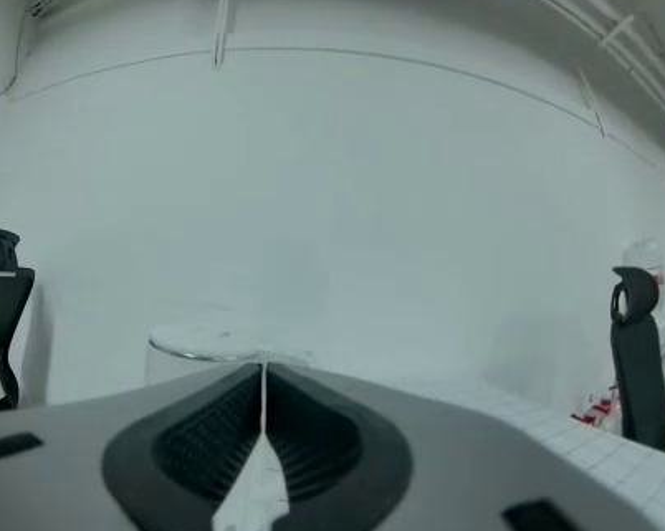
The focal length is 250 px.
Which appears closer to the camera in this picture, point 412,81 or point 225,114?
point 225,114

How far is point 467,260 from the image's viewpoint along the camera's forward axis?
36.72 inches

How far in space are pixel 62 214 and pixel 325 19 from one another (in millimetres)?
1560

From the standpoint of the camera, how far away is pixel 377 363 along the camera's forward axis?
84.3 centimetres

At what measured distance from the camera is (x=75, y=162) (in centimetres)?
64.9

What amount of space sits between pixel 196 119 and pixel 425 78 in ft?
3.394

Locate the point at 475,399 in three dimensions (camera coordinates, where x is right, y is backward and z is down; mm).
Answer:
(438, -695, 393)

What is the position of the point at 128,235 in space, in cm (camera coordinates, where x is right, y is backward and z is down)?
(-72.5, -69.4, -9.7)

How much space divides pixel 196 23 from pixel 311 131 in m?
0.922

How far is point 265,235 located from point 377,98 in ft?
2.404

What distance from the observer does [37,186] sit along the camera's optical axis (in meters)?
0.595

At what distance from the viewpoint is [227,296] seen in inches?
29.75

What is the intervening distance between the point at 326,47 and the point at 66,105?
1354 millimetres

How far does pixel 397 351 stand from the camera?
0.859m

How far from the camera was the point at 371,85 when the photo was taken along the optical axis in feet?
3.022

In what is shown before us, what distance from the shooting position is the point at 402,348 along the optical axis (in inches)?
33.97

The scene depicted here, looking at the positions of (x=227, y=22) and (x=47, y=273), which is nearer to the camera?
(x=47, y=273)

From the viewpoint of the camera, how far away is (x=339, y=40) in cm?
92.0

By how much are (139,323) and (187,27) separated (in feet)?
4.717

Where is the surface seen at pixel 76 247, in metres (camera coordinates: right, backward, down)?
(-0.976, -0.642, -0.049)
